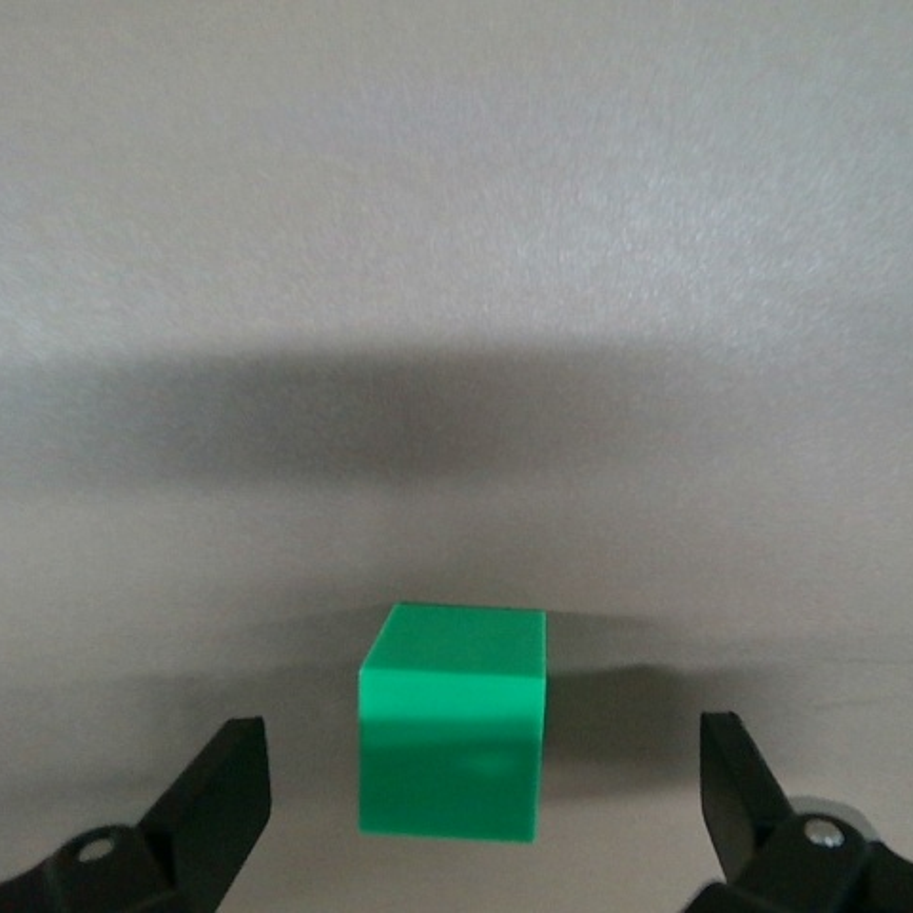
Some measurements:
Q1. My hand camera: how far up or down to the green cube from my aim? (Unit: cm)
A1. up: 2.5 centimetres

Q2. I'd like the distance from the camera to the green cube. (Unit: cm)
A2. 13.1 centimetres

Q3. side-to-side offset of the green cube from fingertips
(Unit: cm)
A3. left: 0.4 centimetres

